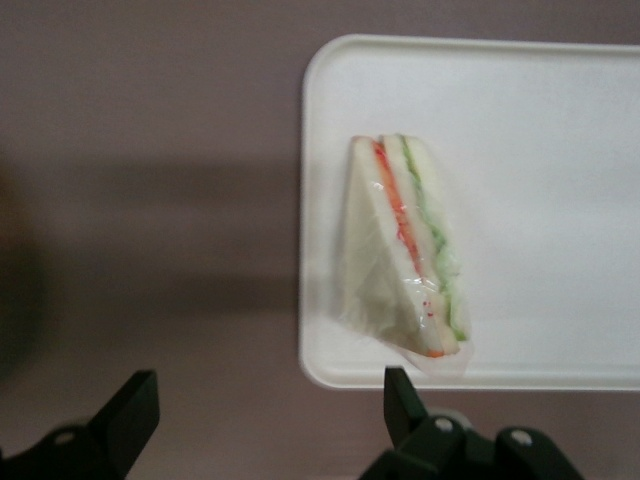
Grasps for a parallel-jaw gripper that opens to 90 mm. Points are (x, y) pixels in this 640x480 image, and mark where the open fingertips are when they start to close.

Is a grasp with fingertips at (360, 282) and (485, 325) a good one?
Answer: Yes

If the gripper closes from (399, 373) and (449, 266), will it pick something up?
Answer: No

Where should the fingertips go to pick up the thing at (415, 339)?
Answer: [[356, 333], [486, 331]]

